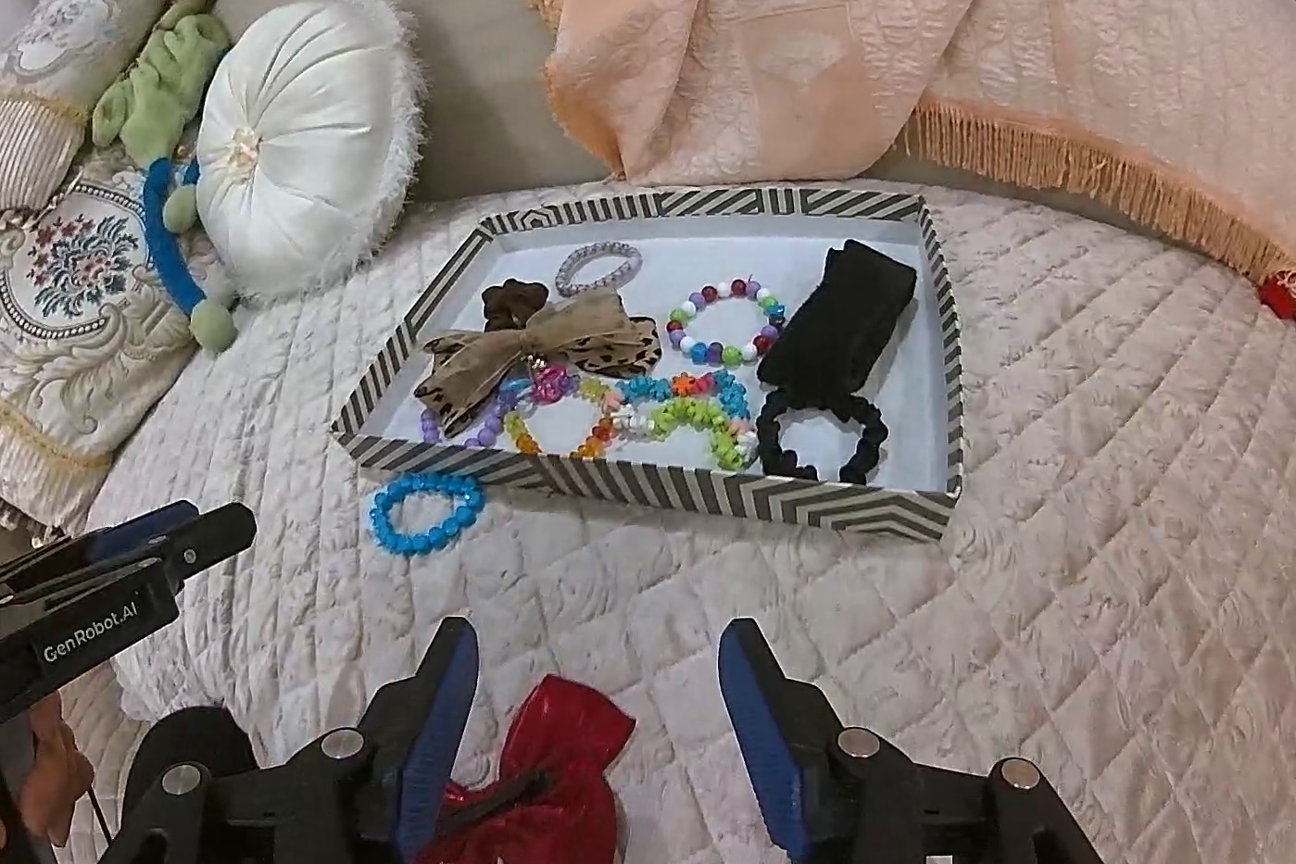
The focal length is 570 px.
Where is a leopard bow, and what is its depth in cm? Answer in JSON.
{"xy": [592, 333], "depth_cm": 30.1}
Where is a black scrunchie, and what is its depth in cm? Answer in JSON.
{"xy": [777, 459], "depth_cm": 23.6}
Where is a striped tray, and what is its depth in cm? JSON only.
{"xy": [458, 292], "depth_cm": 39.9}
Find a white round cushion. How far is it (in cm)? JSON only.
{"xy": [308, 133], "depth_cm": 43.4}
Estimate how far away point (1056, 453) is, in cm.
20.0
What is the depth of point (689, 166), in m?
0.421
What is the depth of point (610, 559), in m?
0.249
